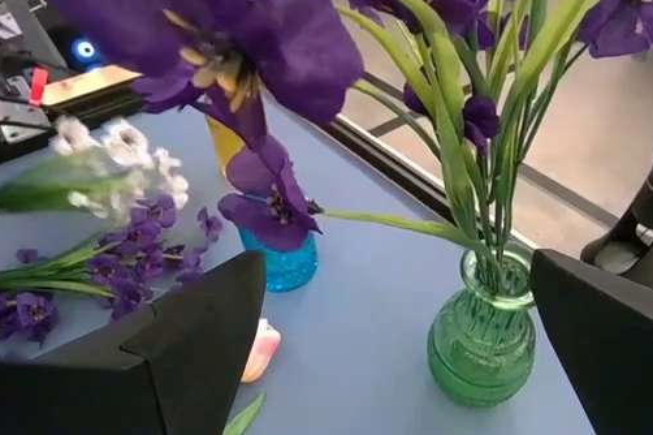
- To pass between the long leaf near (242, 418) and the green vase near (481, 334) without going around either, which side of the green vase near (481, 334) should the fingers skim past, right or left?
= left
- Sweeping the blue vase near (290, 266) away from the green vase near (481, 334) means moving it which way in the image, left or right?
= left
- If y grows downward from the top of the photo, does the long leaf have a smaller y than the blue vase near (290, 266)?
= no
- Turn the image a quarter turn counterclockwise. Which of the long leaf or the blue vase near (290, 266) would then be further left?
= the blue vase
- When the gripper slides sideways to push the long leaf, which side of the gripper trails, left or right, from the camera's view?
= right
